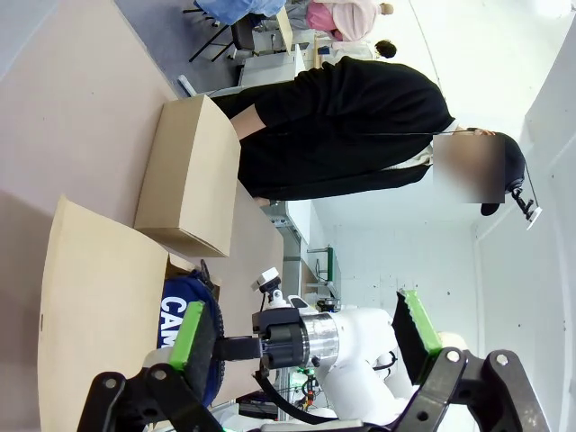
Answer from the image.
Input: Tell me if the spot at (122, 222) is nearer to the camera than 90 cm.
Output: yes
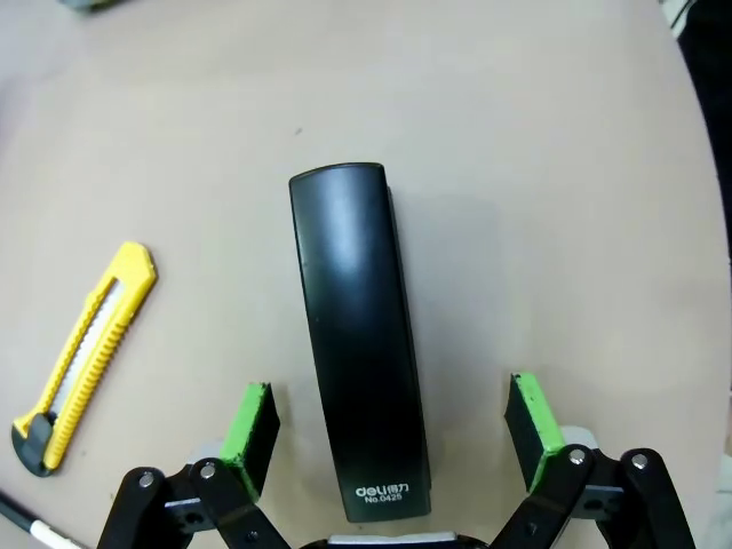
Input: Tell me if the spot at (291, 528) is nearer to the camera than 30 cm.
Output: yes
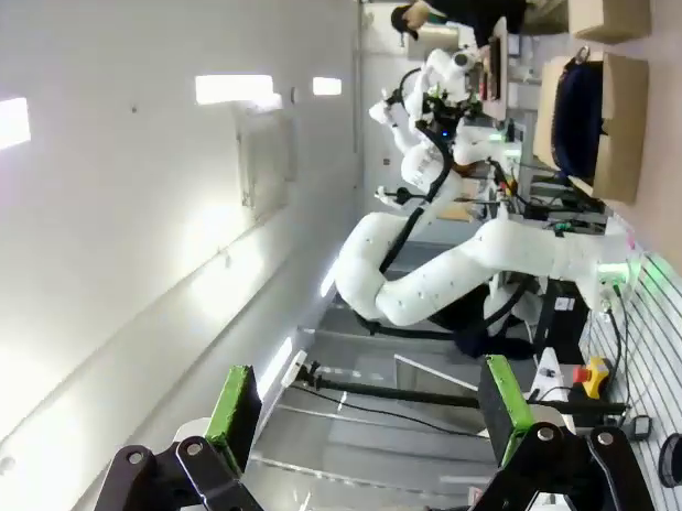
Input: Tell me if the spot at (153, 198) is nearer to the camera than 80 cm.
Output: no
